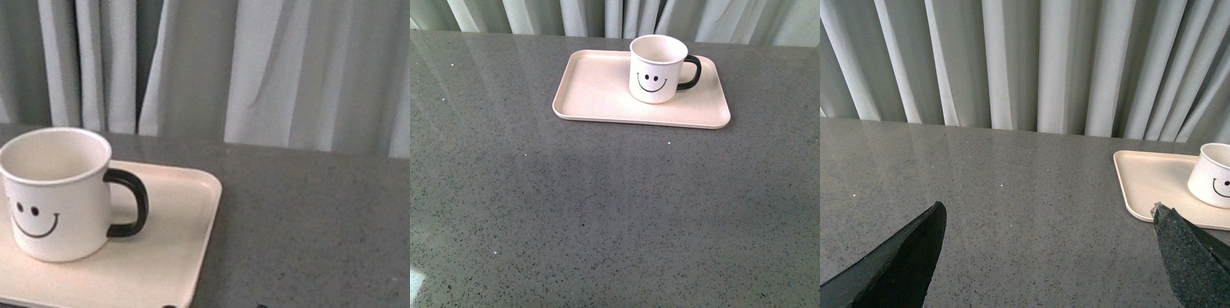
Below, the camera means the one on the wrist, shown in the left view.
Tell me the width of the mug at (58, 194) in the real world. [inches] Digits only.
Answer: 4.3
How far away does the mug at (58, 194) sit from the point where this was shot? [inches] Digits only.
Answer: 17.3
